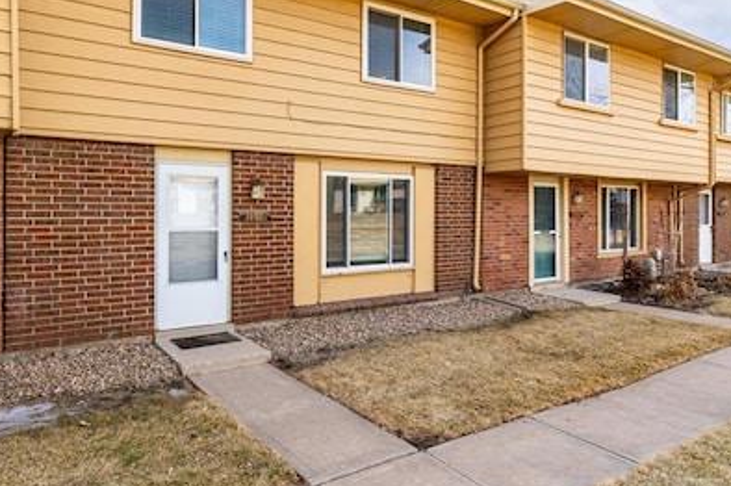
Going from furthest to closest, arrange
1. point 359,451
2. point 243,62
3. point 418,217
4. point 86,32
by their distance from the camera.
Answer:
point 418,217, point 243,62, point 86,32, point 359,451

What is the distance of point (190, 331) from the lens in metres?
5.95

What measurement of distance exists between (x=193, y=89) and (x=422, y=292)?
16.2 ft

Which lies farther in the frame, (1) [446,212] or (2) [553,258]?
(2) [553,258]

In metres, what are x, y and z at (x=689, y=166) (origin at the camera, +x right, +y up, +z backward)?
(7.28, 1.84, -12.28)

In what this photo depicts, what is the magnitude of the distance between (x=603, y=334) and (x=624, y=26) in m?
5.99

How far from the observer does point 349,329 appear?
666 centimetres

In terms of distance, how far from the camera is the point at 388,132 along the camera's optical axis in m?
7.74

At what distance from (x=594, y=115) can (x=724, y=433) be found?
23.5 feet

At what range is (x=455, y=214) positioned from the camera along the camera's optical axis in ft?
29.0

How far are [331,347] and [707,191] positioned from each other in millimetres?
13376

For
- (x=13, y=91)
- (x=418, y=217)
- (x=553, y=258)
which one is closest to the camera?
(x=13, y=91)

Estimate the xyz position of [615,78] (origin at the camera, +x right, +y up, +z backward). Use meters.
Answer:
(4.90, 3.34, -10.39)

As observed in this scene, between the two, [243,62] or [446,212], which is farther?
[446,212]

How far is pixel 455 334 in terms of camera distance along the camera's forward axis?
6.58m

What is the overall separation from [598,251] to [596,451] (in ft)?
27.9

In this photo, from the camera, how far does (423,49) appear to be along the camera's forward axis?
26.9ft

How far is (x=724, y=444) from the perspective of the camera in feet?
12.7

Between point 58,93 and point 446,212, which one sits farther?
point 446,212

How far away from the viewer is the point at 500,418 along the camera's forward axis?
4114 millimetres

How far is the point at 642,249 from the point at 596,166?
3.47 meters

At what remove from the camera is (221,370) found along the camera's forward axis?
4.95 meters

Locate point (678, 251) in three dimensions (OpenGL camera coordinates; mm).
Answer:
(7463, -127, -13173)
